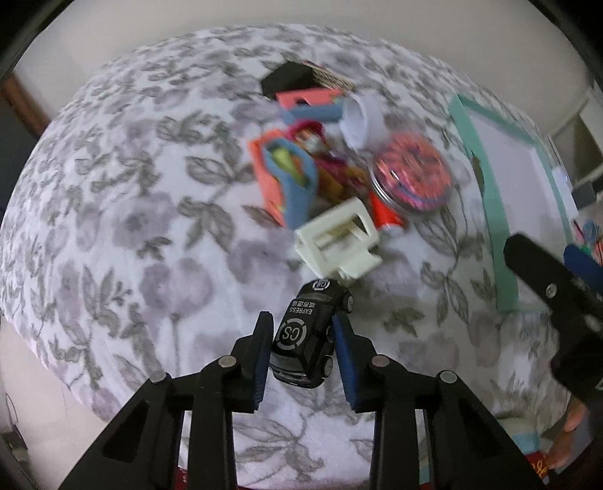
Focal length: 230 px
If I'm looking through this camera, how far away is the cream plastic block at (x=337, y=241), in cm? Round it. 16 centimetres
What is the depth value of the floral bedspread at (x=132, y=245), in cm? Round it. 17 centimetres
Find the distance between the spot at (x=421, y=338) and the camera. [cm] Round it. 16 centimetres
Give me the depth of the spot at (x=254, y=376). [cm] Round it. 7 centimetres
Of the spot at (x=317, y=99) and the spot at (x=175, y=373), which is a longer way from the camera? the spot at (x=317, y=99)
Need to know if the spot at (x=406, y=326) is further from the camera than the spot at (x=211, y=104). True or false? false
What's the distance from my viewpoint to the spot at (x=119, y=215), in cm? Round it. 17 centimetres
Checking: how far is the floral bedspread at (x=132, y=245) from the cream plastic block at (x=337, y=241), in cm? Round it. 18 centimetres
